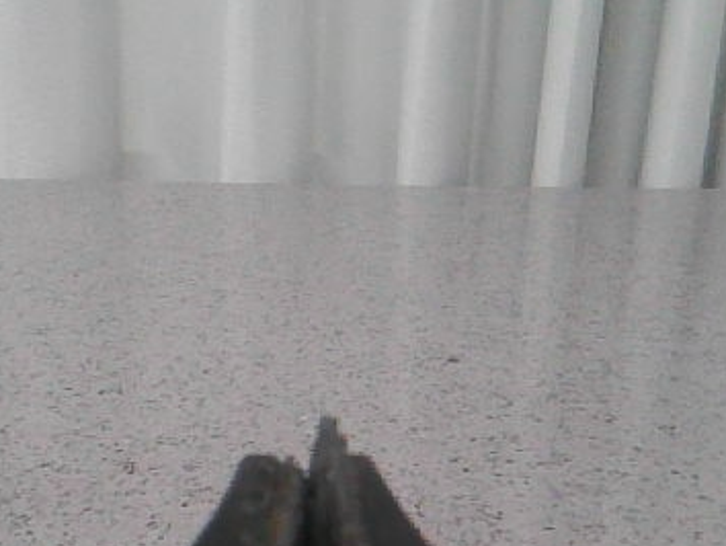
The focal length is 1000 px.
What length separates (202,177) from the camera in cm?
74.9

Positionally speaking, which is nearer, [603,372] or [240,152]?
[603,372]

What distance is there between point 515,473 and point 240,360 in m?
0.134

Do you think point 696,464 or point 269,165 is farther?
point 269,165

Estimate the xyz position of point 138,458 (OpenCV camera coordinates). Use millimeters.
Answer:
(-76, 63, 336)

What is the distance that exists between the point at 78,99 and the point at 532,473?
1.638ft

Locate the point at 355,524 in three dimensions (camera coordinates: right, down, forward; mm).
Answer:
(-1, 25, 100)

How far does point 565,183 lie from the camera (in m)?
0.768

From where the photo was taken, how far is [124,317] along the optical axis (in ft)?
1.525

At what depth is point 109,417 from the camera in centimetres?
36.5

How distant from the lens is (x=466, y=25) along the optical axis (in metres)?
0.728

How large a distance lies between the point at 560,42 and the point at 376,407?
443 mm

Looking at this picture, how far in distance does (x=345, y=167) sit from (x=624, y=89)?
218mm

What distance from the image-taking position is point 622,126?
0.785 metres

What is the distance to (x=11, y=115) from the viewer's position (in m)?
0.708

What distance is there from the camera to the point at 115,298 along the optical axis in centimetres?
48.9

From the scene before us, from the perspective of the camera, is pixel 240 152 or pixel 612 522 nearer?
pixel 612 522

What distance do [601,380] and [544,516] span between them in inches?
4.57

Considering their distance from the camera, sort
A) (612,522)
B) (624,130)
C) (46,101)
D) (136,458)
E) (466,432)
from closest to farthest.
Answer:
(612,522)
(136,458)
(466,432)
(46,101)
(624,130)

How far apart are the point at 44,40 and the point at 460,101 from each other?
0.984ft

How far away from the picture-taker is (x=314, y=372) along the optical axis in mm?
412

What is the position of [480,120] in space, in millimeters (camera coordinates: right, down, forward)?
(88, -114, 763)

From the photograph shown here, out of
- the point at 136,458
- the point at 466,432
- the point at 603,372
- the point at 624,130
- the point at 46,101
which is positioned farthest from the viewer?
the point at 624,130
